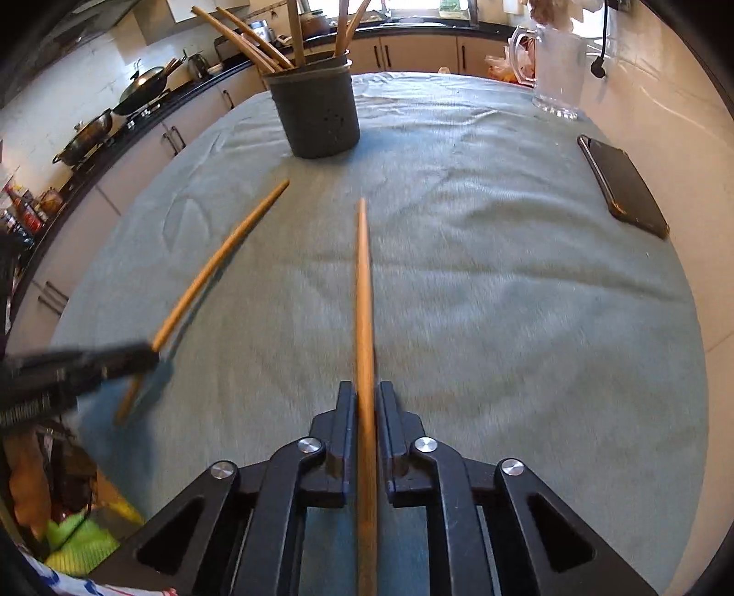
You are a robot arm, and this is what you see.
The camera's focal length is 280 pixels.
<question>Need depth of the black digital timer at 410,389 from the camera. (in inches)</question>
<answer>I can't tell, because I don't see any black digital timer.</answer>
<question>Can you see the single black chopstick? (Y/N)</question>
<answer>N</answer>
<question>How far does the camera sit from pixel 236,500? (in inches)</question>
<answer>2.3 inches</answer>
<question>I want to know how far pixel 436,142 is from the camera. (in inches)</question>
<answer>9.0 inches</answer>
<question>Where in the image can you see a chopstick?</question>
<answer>364,284</answer>
